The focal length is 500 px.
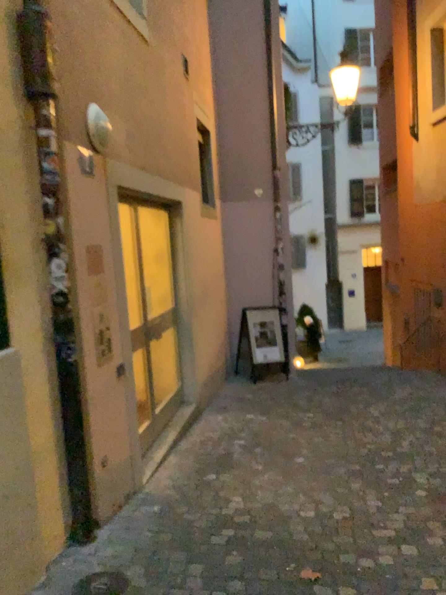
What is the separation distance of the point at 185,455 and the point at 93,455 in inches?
59.1

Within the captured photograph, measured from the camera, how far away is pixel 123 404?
3.40 m

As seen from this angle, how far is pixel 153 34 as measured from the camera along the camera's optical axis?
14.8ft

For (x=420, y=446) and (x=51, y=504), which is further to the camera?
(x=420, y=446)

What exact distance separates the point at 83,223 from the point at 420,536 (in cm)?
261

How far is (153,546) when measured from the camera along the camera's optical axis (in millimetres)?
2701

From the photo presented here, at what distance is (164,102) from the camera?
4805 mm

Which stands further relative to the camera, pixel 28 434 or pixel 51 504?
pixel 51 504

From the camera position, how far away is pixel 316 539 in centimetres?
274

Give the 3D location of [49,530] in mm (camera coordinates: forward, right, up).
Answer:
(2518, -881, -1214)

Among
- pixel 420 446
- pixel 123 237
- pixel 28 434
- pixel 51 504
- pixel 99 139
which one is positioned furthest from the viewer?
pixel 420 446

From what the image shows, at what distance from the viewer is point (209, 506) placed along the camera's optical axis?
3229mm

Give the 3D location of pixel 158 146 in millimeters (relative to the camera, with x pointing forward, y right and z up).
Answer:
(4590, -594, 1339)

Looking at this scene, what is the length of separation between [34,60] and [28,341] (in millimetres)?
1420

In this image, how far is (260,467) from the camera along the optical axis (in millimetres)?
3959

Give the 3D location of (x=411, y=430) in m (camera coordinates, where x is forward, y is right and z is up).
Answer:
(4.77, 1.82, -1.34)

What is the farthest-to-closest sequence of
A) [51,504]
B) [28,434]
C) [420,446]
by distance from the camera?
1. [420,446]
2. [51,504]
3. [28,434]

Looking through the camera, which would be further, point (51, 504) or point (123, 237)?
point (123, 237)

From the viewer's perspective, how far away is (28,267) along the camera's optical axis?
2.43 metres

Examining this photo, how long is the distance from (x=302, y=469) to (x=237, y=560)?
1.44 m

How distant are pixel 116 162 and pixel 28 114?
1089mm

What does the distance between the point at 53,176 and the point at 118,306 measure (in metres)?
1.08

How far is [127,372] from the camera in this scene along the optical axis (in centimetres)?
356
